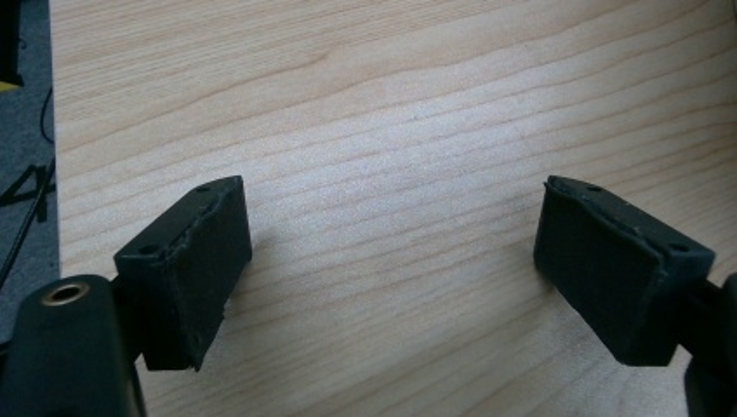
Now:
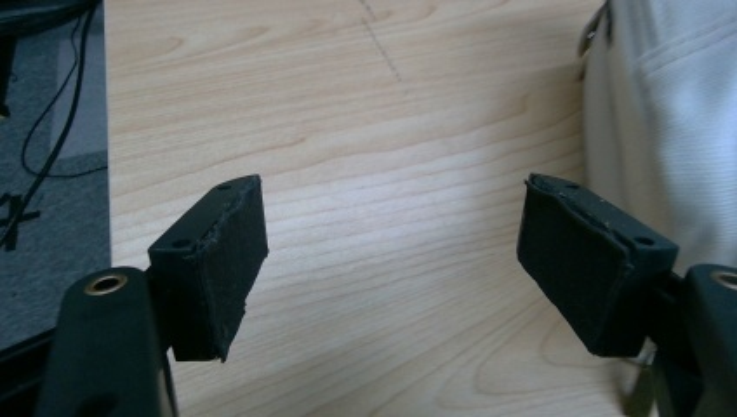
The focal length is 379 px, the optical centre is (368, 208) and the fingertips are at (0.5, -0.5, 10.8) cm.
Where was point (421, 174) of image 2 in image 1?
[500, 96]
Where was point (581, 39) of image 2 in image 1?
out of view
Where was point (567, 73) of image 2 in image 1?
out of view
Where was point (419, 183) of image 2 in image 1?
[498, 108]
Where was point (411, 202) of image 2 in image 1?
[488, 137]
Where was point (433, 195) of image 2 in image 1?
[521, 125]
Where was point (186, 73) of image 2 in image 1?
out of view
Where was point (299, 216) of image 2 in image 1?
[326, 165]
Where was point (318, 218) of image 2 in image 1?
[354, 166]
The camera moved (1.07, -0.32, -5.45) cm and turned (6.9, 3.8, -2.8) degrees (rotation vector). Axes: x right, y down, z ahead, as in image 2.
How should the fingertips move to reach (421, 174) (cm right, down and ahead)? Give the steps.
Same point in image 1: (500, 96)
Lens distortion: small
Corrected for the turn = (500, 96) rotated by (-6.9, -3.8, 2.8) degrees = (473, 152)
Disparity in x = 473 - 421 = 52 px
Pixels from centre = 473 - 368 = 105 px
Depth = (focal length · move right - pixels from centre · move ahead) / disparity = (379 · 1.07 - 105 · (-5.45)) / 52 = (405.53 - (-572.25)) / 52 = 977.78 / 52 = 18.8 cm
Right of the camera = (x - centre x) · depth / focal length = (421 - 368) · 18.8 / 379 = 2.6 cm
Down from the camera = (y - centre y) · depth / focal length = (174 - 208) · 18.8 / 379 = -1.7 cm
From the fingertips = (right, down, depth) - fingertips = (2.6, -1.7, 18.8) - (0.5, -0.5, 10.8) = (2.1, -1.2, 8.0) cm
Would the fingertips close on that exact spot? no
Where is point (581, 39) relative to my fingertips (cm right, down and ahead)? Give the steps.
Same point in image 1: out of view, so can't triangulate
Depth by eye ≈ 25.1 cm
Right of the camera ≈ 14.3 cm
Down from the camera ≈ -11.4 cm
From the fingertips = (right, down, depth) - fingertips = (14.3, -11.4, 25.1) - (0.5, -0.5, 10.8) = (13.8, -10.9, 14.3) cm
Would the fingertips close on that exact spot? no
